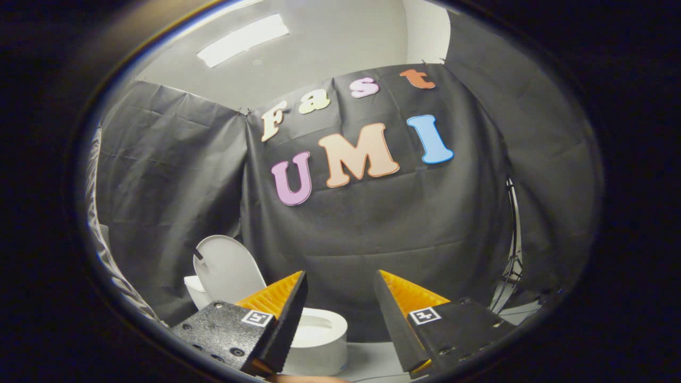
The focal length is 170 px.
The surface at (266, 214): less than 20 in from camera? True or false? False
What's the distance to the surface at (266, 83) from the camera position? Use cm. 108.6 cm
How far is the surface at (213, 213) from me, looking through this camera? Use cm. 76.4 cm
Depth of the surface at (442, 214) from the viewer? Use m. 0.642 m
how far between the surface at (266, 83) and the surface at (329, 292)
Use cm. 187.2 cm
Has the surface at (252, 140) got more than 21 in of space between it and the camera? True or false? True
